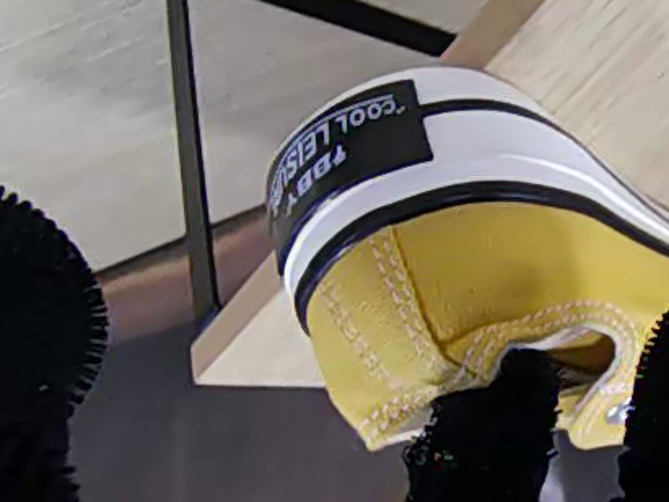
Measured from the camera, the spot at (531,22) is 158mm away.
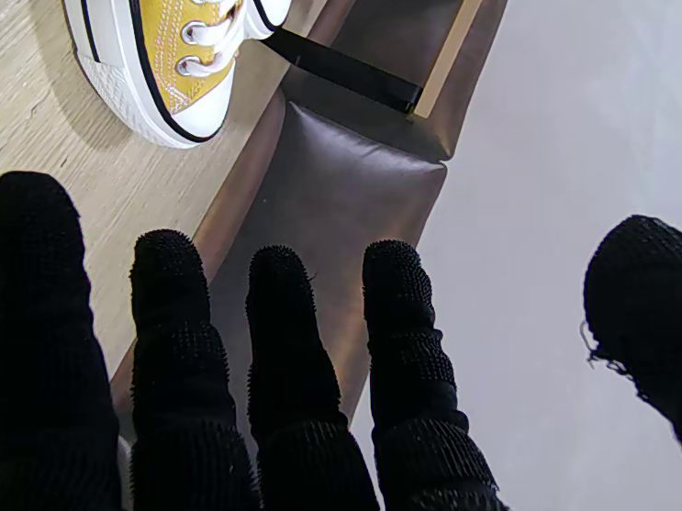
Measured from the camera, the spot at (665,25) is 692mm away.
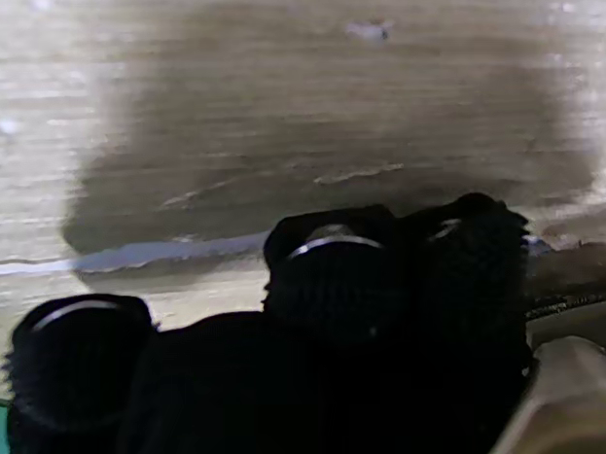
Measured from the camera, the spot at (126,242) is 95mm away.
